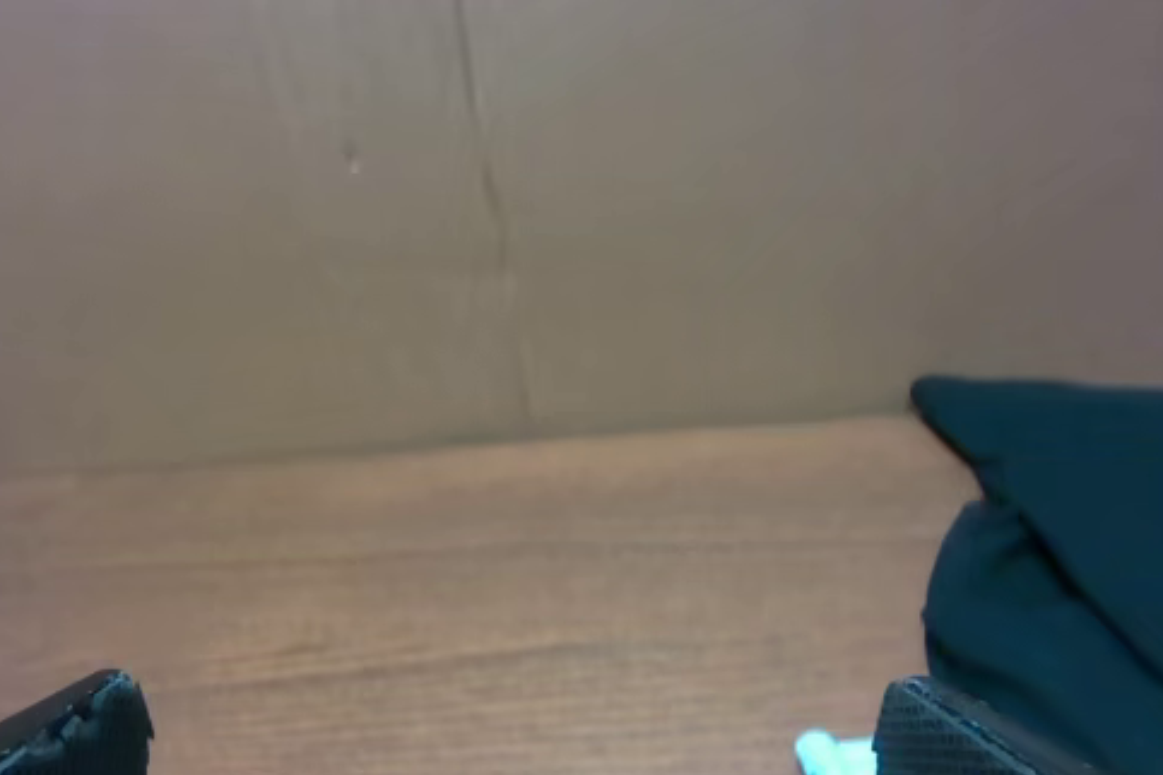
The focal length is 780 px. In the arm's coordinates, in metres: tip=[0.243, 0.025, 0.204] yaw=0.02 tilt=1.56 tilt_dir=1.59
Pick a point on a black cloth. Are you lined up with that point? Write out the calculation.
Black cloth: at (1108, 581)
Going straight down, the gripper lands: below the picture
Offset right in the picture ≈ 0.265 m
Offset up in the picture ≈ 0.242 m
Picture right, in the arm's axes = (cos(yaw), sin(yaw)) = (cos(0.02), sin(0.02)) = (1.000, 0.020)
Picture up, in the arm's axes = (-sin(yaw), cos(yaw)) = (-0.020, 1.000)
Move = offset right · picture right + offset up · picture up = 0.265 · (1.000, 0.020) + 0.242 · (-0.020, 1.000) = (0.260, 0.247) m
Target = tip + move = (0.243, 0.025) + (0.260, 0.247) = (0.503, 0.272) m
Length of the move = √(0.260² + 0.247²) = 0.359 m
Lined up (within 0.02 m)? 0.359 ≥ 0.02, so no
